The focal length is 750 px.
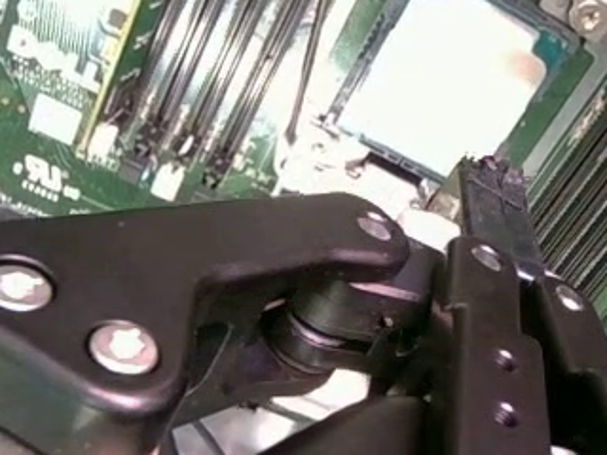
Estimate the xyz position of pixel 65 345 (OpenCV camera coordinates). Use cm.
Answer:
(-2.1, 1.1, 7.2)

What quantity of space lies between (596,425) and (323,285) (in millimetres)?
43

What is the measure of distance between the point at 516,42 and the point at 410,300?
0.111 meters

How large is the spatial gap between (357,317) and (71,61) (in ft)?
0.486

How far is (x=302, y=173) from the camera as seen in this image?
23.0 centimetres

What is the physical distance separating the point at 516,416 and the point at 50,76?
187 millimetres

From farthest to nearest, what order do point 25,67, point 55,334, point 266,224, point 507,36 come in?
point 25,67 → point 507,36 → point 266,224 → point 55,334

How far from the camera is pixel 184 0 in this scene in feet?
0.684

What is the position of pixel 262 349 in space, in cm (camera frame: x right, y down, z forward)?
(-0.6, 1.9, 11.6)

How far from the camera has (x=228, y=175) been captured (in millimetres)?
237

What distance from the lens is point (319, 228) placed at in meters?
0.110

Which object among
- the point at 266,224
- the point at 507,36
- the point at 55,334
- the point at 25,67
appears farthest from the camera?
the point at 25,67

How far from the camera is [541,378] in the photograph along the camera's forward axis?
0.092 metres

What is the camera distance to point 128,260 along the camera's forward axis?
87 millimetres

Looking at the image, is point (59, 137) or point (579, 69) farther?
point (59, 137)

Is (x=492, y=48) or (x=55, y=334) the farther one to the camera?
(x=492, y=48)

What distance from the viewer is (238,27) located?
21.1 centimetres

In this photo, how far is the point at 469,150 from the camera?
0.701 feet

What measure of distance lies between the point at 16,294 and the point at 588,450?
2.70 inches

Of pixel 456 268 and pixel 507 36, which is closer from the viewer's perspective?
pixel 456 268

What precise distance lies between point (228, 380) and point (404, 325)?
2.8cm

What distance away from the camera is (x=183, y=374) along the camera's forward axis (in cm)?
7.5

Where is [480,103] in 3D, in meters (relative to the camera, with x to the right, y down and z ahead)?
(0.050, -0.035, 0.206)
